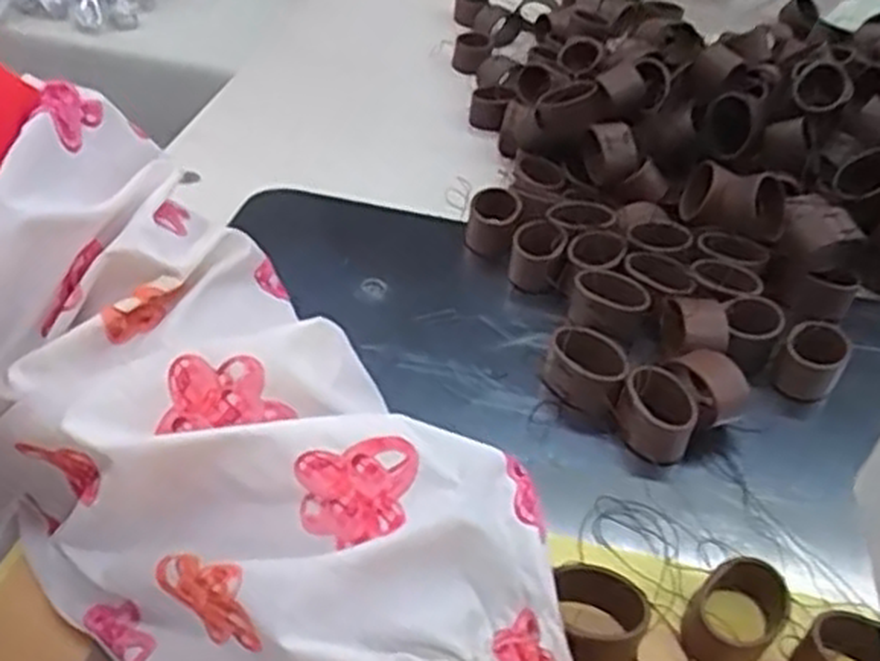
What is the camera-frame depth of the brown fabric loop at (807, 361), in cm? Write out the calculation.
Edge pixels: (831, 323), (791, 399)
True size across the view ~ 3.5 cm
Apparent size = sqrt((831 - 791)**2 + (399 - 323)**2) = 86 px
Focal length ~ 870 px
Depth = focal length * true size / apparent size = 870 * 3.5 / 86 = 35.4 cm
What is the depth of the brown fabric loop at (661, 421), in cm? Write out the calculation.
Edge pixels: (657, 366), (657, 465)
True size across the view ~ 3.6 cm
Apparent size = 465 - 366 = 99 px
Depth = focal length * true size / apparent size = 870 * 3.6 / 99 = 31.6 cm
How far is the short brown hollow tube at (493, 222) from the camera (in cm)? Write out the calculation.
Edge pixels: (493, 186), (493, 258)
True size across the view ~ 3.4 cm
Apparent size = 258 - 186 = 72 px
Depth = focal length * true size / apparent size = 870 * 3.4 / 72 = 41.1 cm
